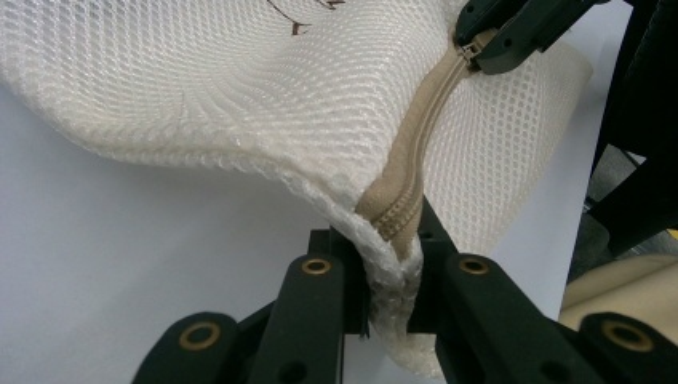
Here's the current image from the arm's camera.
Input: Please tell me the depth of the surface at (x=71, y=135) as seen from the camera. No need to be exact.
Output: The surface at (x=71, y=135) sits about 10 centimeters away.
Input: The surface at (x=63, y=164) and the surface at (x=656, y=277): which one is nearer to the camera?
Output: Should be the surface at (x=63, y=164).
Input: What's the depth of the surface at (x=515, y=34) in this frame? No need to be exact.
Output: Looks like 13 centimeters.
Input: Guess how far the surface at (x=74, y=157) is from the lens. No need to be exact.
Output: Around 12 centimeters.
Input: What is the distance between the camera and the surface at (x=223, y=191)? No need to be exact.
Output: 12 centimeters or so.
